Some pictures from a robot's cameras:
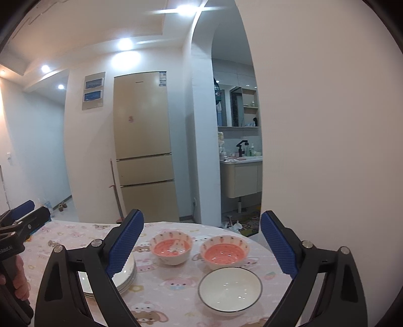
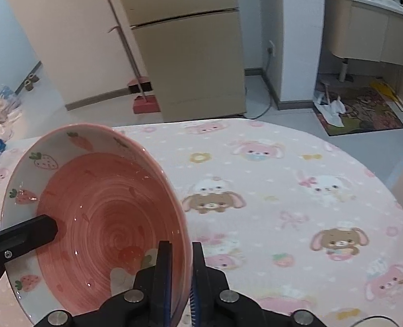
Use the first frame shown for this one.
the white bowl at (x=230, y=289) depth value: 0.8 ft.
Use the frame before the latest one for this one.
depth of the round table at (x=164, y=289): 0.9 ft.
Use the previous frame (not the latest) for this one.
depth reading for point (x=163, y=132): 4.4 ft.
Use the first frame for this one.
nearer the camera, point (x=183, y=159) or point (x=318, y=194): Point (x=318, y=194).
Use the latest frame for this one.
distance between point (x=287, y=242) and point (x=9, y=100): 10.2 ft.
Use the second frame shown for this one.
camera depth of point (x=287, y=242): 1.0 ft.
